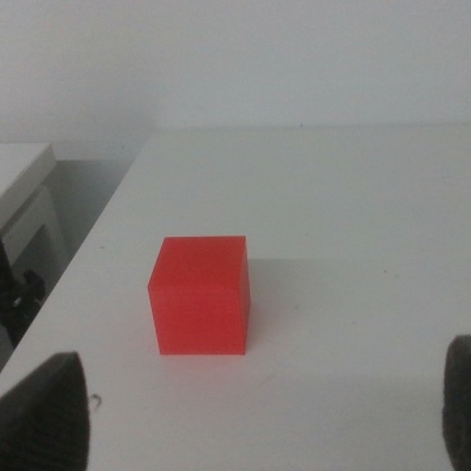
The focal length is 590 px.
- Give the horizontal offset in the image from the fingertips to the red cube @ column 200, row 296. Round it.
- left 3 cm
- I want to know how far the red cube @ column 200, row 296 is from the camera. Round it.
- 32 cm
